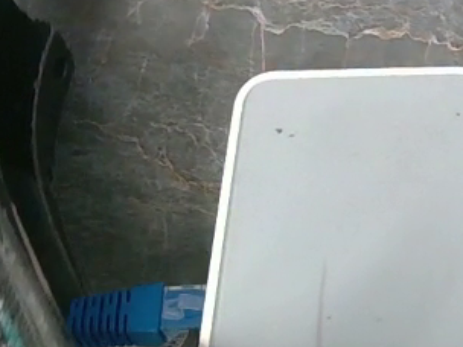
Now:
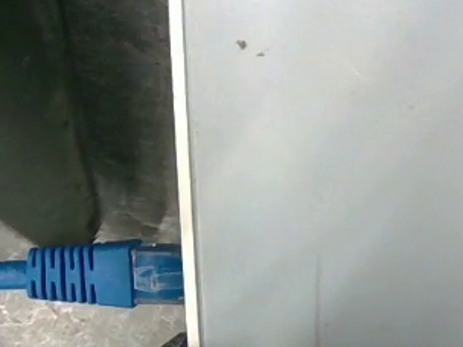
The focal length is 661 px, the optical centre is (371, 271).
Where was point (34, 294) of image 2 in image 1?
moved
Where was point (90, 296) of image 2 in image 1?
moved
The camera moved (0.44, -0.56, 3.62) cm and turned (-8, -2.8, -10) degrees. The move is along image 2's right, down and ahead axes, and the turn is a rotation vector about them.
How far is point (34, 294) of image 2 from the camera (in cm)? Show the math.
Match in image 1: it moved, so can't triangulate
Depth ≈ 14.2 cm
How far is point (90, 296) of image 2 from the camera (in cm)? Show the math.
Match in image 1: it moved, so can't triangulate
Depth ≈ 13.9 cm
